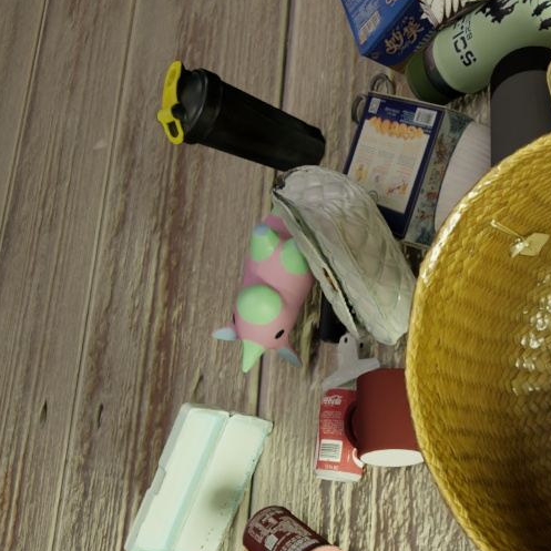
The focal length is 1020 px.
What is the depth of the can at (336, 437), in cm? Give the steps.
Edge pixels: (344, 388), (337, 481)
Real span across the view: about 10.2 cm
Apparent span = sqrt((344 - 337)^2 + (481 - 388)^2) = 93 px
Depth = focal length * real span / apparent span = 1020 * 10.2 / 93 = 111.9 cm
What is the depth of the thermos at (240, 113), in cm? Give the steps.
Edge pixels: (162, 99), (325, 141)
Real span across the view: about 21.7 cm
Apparent span = sqrt((325 - 162)^2 + (141 - 99)^2) = 168 px
Depth = focal length * real span / apparent span = 1020 * 21.7 / 168 = 131.8 cm
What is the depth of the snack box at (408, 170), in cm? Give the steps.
Edge pixels: (439, 105), (406, 245)
Real span across the view: about 15.3 cm
Apparent span = sqrt((439 - 406)^2 + (245 - 105)^2) = 144 px
Depth = focal length * real span / apparent span = 1020 * 15.3 / 144 = 108.4 cm
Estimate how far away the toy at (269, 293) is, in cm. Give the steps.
Edge pixels: (293, 238), (242, 372)
Real span across the view: about 17.6 cm
Apparent span = sqrt((293 - 242)^2 + (372 - 238)^2) = 143 px
Depth = focal length * real span / apparent span = 1020 * 17.6 / 143 = 125.5 cm
